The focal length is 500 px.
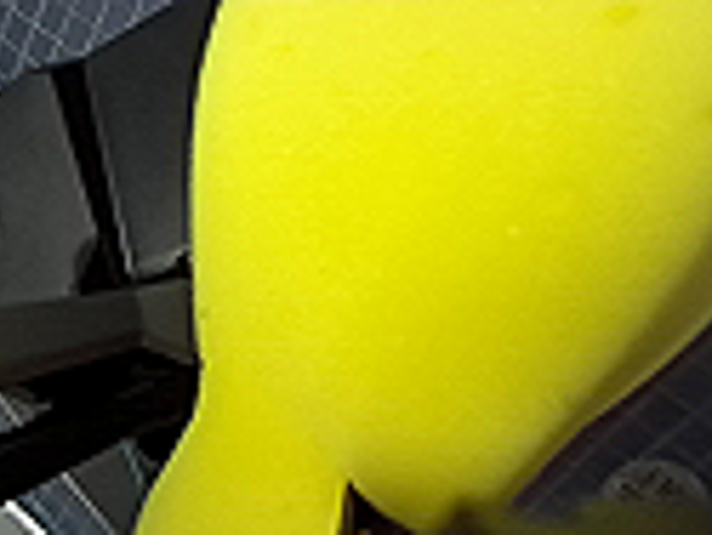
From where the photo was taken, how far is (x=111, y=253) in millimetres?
477

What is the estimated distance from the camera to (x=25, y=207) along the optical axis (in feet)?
1.569

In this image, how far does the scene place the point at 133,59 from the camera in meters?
0.470

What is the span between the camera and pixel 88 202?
469 mm

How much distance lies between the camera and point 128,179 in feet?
1.553

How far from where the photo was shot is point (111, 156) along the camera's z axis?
0.481 m

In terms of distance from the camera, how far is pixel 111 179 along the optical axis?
1.580 ft

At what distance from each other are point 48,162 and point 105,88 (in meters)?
0.094

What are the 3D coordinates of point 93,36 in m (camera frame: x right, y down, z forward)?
(-0.416, -0.367, 0.755)

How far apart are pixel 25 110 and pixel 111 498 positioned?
40.1 cm

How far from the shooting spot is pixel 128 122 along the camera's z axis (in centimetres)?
47.1

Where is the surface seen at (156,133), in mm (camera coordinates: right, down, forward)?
(-190, -128, 458)

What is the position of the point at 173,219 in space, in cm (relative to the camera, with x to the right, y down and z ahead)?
(-17.4, -4.6, 46.3)

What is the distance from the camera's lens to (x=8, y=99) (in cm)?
47.3
